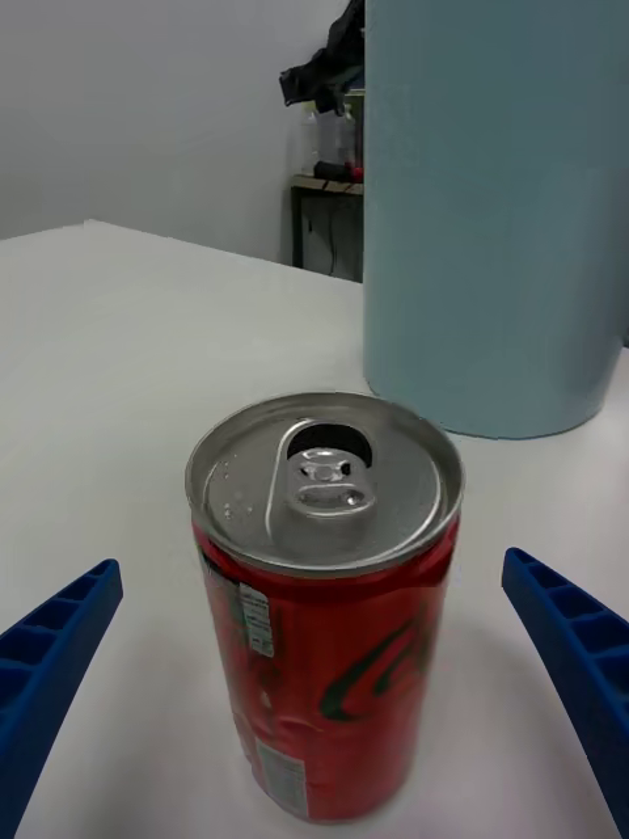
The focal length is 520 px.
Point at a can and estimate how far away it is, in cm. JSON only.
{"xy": [328, 616], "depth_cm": 8.5}
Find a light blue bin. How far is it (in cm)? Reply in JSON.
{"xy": [499, 222], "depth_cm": 21.5}
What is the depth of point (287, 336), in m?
0.39
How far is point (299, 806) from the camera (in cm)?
12.9
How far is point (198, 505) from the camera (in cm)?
9.3
